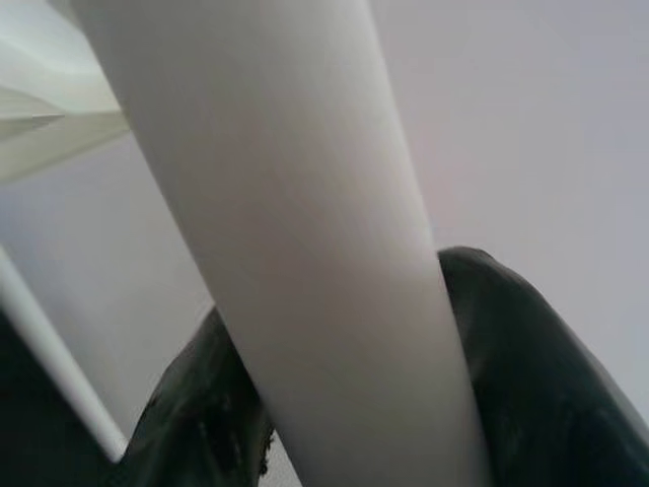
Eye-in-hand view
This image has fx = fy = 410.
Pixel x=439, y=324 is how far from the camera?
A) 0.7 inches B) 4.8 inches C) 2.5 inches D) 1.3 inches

C

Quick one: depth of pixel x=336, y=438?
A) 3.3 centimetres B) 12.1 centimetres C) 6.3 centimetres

C

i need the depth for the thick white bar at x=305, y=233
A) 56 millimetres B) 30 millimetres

A

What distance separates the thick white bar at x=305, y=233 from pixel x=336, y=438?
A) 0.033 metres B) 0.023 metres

A

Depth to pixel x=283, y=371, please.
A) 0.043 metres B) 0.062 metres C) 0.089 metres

B

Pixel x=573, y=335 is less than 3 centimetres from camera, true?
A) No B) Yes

A

